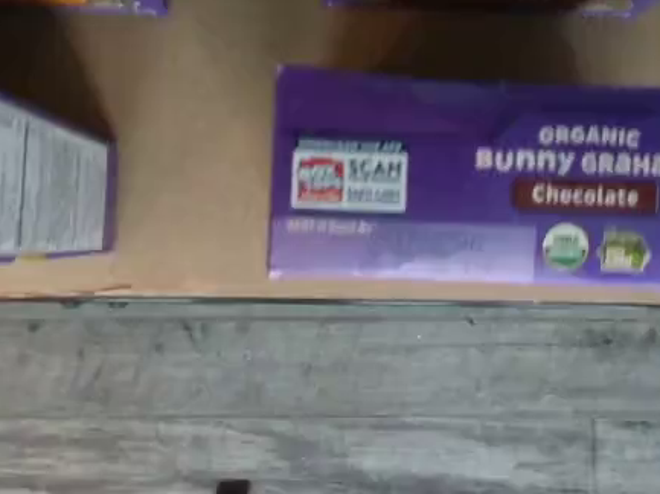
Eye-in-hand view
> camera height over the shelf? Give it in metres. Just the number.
0.40
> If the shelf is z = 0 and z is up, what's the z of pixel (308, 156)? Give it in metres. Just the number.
0.20
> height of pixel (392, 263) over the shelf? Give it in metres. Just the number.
0.20
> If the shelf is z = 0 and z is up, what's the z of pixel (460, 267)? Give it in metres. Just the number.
0.20
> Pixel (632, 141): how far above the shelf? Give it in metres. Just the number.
0.21
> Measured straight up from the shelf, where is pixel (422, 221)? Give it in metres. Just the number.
0.20
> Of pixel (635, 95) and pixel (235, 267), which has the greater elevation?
pixel (635, 95)
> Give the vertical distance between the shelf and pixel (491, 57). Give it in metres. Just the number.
0.00
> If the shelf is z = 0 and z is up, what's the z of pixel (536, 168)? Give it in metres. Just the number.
0.21
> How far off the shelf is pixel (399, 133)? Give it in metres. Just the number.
0.20
